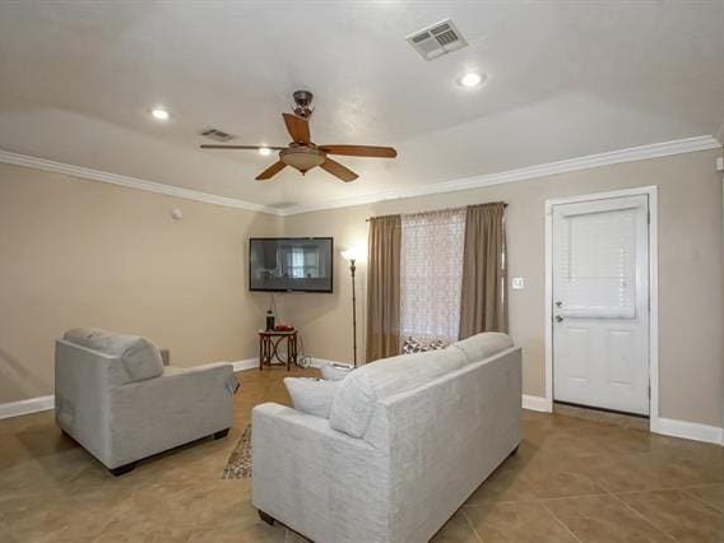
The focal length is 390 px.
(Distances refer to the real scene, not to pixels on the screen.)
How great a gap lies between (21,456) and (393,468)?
3.06m

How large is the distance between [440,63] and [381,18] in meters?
0.52

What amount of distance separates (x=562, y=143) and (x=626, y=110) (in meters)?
0.64

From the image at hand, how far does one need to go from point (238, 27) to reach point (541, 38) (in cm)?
155

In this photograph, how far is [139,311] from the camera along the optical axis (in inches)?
189

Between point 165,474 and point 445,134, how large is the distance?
11.0ft

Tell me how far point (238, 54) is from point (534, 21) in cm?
156

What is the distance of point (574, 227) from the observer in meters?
3.91

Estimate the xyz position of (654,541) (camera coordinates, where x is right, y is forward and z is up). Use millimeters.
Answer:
(1515, 2014, -1395)

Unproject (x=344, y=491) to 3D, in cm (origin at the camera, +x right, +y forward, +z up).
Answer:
(-8, 173, -97)

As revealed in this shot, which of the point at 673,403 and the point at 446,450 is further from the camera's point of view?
the point at 673,403

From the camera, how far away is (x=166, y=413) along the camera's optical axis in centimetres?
292

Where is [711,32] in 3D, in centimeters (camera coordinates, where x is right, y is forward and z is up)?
(176, 195, 120)

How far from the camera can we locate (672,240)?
340 centimetres

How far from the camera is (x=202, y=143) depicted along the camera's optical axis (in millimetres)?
3577

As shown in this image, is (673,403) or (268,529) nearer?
(268,529)

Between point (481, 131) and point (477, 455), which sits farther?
point (481, 131)

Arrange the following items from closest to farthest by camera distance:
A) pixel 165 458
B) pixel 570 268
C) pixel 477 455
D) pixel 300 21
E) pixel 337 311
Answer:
pixel 300 21 < pixel 477 455 < pixel 165 458 < pixel 570 268 < pixel 337 311

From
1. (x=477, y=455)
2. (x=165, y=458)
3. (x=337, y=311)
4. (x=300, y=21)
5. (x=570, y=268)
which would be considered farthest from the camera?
(x=337, y=311)

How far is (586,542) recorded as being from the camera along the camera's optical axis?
201 cm

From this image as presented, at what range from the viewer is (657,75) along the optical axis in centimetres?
237

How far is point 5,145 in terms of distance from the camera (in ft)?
12.0

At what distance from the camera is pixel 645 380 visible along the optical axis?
3.53 meters
